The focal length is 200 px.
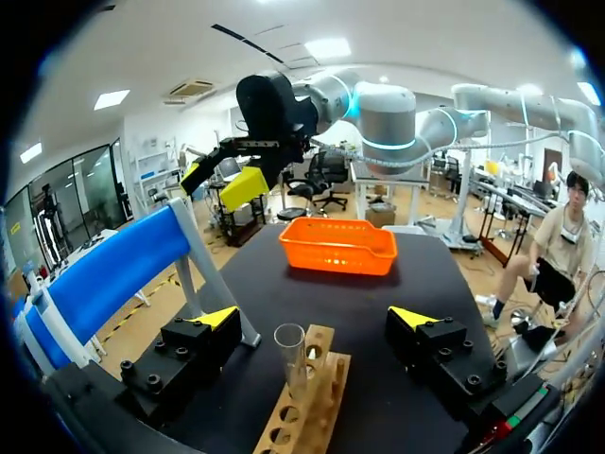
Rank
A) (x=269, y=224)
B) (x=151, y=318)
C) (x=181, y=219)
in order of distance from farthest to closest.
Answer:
(x=151, y=318), (x=269, y=224), (x=181, y=219)

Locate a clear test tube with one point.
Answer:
(290, 353)

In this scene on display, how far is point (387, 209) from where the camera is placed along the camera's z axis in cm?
217.4

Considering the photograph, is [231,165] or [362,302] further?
[231,165]

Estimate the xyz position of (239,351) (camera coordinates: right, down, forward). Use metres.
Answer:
(-0.132, 0.209, 0.305)

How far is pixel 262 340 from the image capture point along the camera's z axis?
33.2 cm

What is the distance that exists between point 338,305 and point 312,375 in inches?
8.74

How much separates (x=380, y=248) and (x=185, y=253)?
0.51m

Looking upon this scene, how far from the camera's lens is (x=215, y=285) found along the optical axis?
26.3 cm

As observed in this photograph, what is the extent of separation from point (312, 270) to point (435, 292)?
32.2 centimetres

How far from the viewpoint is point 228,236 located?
2264mm

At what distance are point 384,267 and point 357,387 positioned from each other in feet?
0.96

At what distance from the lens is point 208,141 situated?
15.582ft

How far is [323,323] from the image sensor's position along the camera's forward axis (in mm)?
365

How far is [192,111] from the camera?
3.90 metres

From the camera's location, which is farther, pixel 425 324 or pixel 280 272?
pixel 280 272

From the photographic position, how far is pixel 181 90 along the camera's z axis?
240.7 centimetres

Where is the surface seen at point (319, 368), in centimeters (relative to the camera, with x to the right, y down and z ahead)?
(0.8, 15.8, 20.3)
